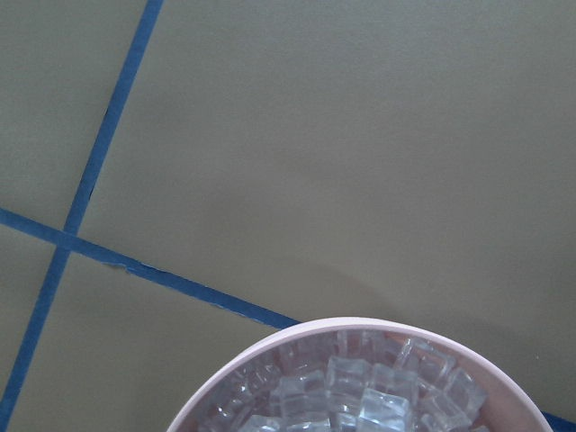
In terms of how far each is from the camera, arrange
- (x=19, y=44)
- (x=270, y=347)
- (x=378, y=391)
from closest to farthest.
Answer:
(x=270, y=347) → (x=378, y=391) → (x=19, y=44)

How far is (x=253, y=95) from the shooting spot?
28.4 cm

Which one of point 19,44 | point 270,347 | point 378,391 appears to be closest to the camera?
point 270,347

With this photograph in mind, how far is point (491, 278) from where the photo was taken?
0.933 ft

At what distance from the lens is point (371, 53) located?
28.3cm

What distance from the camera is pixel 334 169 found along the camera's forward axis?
0.284m

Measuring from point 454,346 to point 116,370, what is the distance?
0.726 feet

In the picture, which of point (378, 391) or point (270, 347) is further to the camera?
point (378, 391)

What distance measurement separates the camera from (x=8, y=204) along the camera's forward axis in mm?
284

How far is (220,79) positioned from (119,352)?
19.9cm

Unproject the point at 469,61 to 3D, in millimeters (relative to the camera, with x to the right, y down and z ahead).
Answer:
(123, -104, 283)

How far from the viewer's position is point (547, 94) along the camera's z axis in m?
0.283

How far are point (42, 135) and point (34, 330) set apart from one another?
13.4 cm

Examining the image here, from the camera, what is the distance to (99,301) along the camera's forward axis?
0.284 metres

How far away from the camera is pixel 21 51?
0.283m

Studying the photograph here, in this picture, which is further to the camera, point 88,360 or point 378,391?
point 88,360

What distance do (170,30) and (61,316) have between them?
0.209m

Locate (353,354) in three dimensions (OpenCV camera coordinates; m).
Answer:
(0.036, 0.078, 0.233)

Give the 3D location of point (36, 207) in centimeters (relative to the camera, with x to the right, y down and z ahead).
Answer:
(-17.3, -0.5, 28.4)

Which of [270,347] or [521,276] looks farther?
[521,276]

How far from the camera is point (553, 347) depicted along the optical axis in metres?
0.284

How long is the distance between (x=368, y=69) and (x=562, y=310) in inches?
8.35

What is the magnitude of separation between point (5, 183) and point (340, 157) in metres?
0.230
